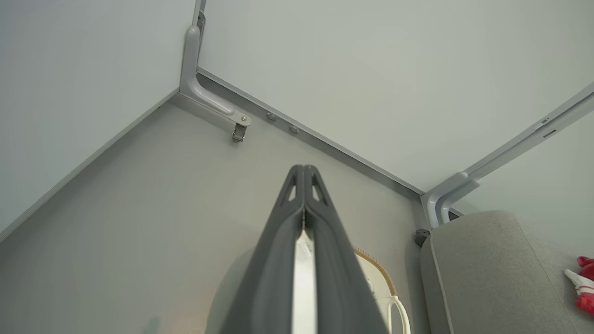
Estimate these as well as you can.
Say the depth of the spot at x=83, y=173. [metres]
0.451
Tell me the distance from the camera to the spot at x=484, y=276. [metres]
0.480
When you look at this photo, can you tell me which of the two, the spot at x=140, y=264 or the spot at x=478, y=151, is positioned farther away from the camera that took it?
spot at x=478, y=151
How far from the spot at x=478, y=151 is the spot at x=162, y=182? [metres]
0.911
